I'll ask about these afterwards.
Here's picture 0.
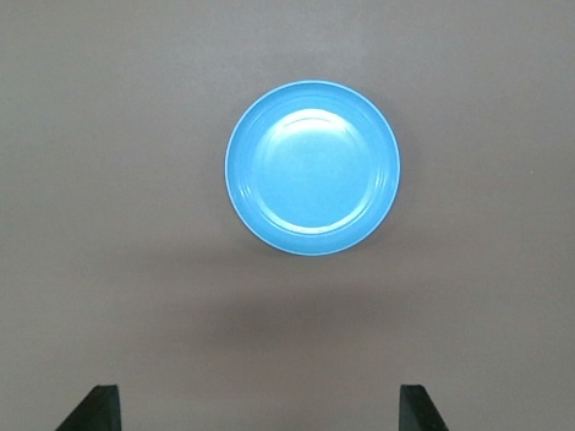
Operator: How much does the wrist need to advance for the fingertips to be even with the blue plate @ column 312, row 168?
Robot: 39.8 cm.
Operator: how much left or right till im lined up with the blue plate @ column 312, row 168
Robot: Right: 3.4 cm.
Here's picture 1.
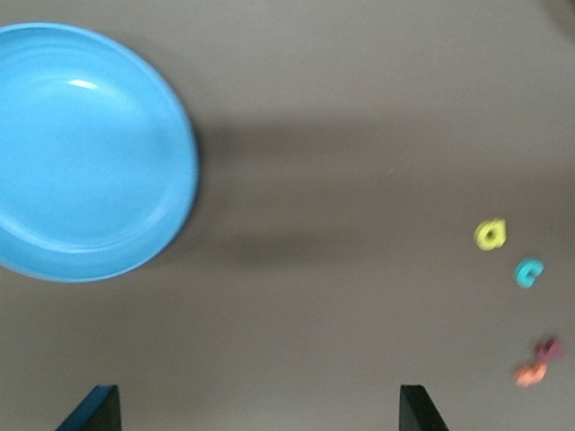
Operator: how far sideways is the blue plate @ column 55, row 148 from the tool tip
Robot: Left: 17.5 cm.
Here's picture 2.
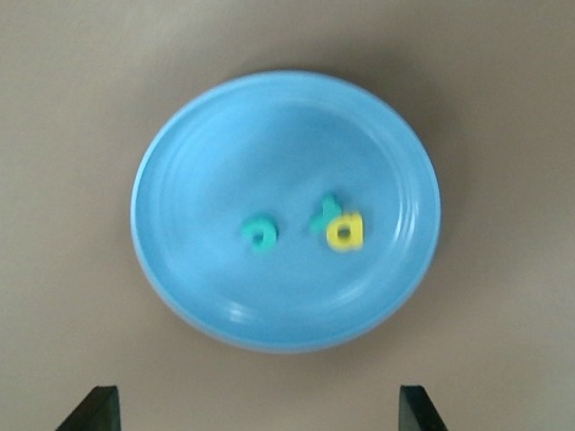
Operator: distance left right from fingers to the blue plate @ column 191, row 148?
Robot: Left: 5.2 cm.
